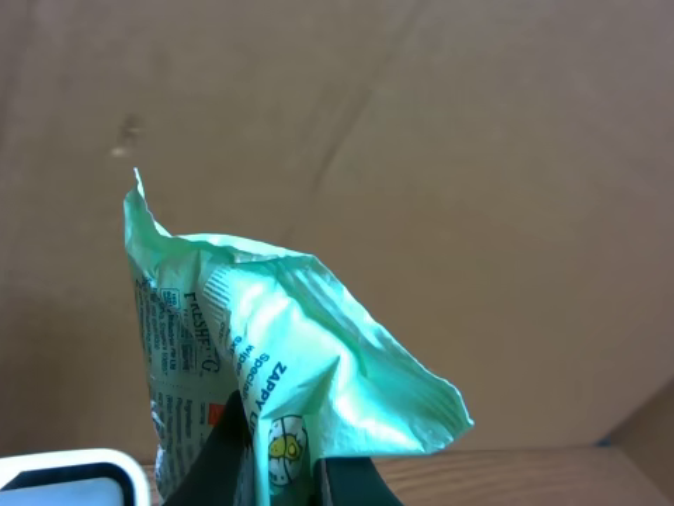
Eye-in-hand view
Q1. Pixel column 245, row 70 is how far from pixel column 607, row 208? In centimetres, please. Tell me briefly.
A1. Roughly 31.2 centimeters.

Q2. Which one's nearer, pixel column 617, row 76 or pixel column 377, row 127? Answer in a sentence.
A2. Pixel column 377, row 127 is closer to the camera.

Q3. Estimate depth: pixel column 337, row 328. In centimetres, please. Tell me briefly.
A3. Depth: 8.5 centimeters.

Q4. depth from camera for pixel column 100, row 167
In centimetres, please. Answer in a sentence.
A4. It's about 19.8 centimeters away.

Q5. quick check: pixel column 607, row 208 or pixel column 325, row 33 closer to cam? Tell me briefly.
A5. Pixel column 325, row 33, by the look of it.

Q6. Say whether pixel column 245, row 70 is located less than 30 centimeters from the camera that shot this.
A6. Yes

